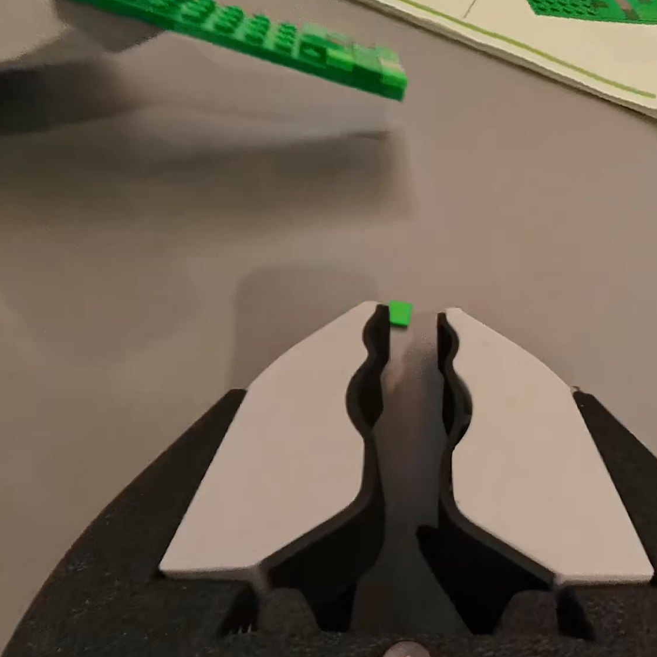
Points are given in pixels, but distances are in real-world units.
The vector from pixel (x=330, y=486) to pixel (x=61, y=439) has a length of 12.2 cm.
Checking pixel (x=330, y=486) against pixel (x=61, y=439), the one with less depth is pixel (x=330, y=486).
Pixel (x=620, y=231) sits 15.4 cm from the camera.
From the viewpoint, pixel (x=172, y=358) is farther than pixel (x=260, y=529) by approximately 9.7 cm.
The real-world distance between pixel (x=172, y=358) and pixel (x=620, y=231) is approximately 16.1 cm.
